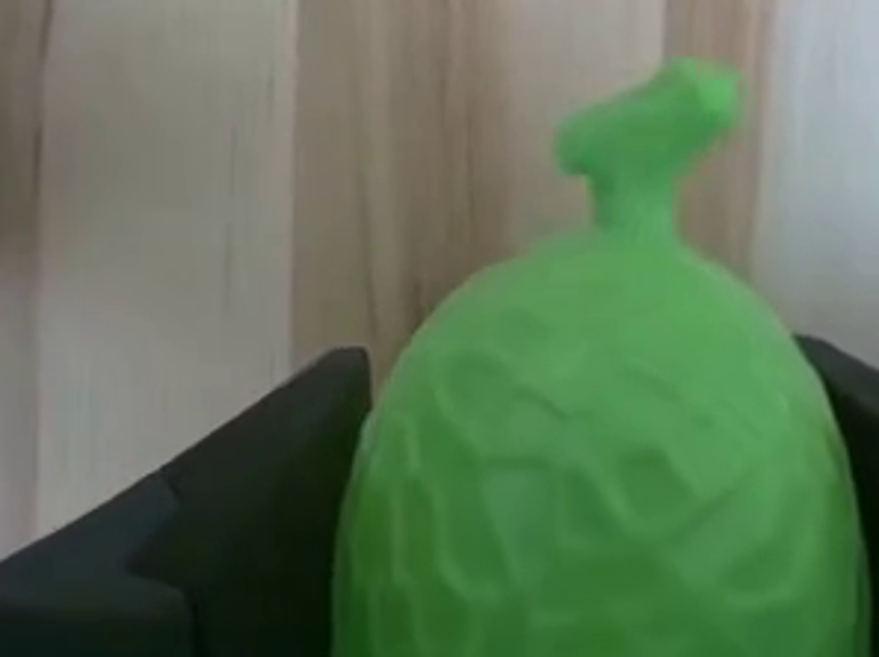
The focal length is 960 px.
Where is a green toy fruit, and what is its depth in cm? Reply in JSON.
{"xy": [605, 546], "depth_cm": 7.1}
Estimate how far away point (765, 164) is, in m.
0.097
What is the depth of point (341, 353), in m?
0.102
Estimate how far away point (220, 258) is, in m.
0.104
